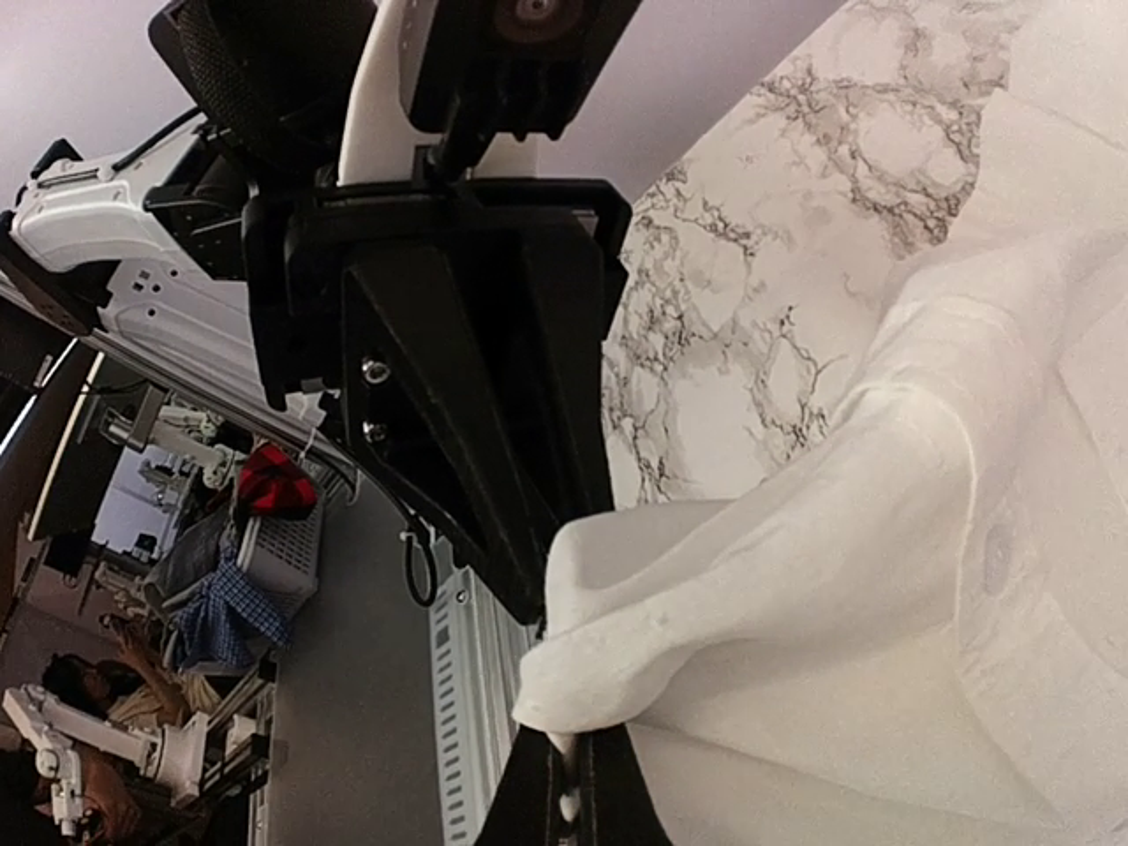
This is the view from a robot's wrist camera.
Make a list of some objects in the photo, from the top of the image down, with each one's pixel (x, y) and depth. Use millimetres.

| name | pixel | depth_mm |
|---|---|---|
| red cloth | [270, 483] | 671 |
| white plastic basket | [281, 557] | 667 |
| blue checkered cloth | [228, 610] | 614 |

